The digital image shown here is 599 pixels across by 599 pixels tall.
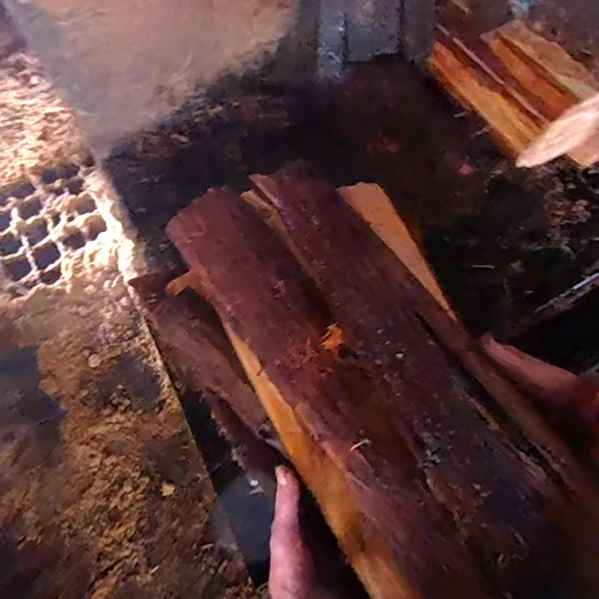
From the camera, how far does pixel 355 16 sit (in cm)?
64.3

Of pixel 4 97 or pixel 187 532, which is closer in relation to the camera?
pixel 187 532

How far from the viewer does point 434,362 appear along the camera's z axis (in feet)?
1.389

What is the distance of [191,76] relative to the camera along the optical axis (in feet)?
2.063

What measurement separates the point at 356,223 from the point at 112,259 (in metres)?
1.186

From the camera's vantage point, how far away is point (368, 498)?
0.383 meters

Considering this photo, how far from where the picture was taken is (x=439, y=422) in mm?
393

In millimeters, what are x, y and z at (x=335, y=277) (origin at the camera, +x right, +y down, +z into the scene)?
(36, -23, 446)

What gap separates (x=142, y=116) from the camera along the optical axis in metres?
0.639

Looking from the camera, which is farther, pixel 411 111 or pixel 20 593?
pixel 20 593

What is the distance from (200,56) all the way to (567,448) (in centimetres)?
65.3

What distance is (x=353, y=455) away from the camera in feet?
1.288

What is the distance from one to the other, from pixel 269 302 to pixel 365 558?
0.241m

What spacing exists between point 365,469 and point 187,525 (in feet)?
3.288

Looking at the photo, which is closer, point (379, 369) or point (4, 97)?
point (379, 369)

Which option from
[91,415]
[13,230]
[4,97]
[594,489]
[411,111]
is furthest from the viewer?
[4,97]

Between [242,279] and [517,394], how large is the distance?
294mm

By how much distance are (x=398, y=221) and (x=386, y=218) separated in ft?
0.058

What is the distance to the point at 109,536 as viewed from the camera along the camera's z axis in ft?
3.784

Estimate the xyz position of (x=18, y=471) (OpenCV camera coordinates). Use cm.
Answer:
(-77.3, 47.2, 119.0)

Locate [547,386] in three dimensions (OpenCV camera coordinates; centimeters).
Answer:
(24.5, 8.5, 44.6)

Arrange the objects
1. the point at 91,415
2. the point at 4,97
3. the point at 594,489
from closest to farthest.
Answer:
1. the point at 594,489
2. the point at 91,415
3. the point at 4,97

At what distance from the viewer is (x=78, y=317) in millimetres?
1410
